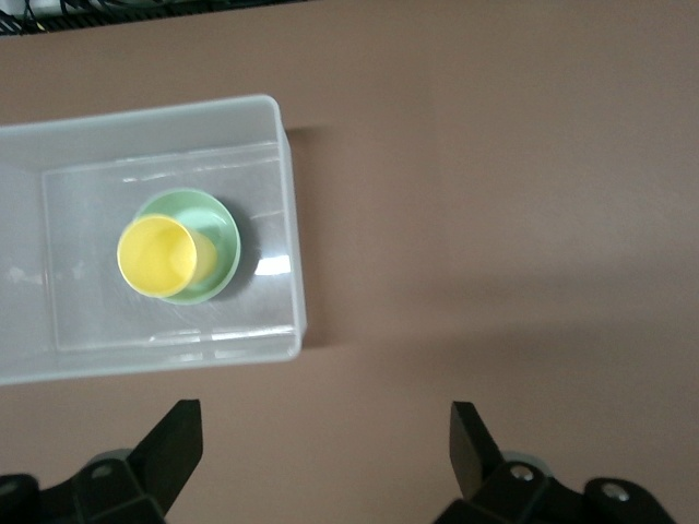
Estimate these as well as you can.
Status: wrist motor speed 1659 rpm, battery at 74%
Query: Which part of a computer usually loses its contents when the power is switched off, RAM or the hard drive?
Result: RAM
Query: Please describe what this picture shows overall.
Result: A see-through plastic tub sits on a plain brownish surface, with a yellow cup resting in a pale green bowl inside it. Two black gripper fingers reach in from the bottom edge. Some dark cables or mesh can be seen in the top left corner.
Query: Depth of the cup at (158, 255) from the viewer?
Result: ~43.4 centimeters
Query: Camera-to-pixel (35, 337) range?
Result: ~46.7 centimeters
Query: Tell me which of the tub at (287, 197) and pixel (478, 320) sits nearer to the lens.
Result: The tub at (287, 197)
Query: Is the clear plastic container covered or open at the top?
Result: Open at the top
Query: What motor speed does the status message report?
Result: 1659 rpm
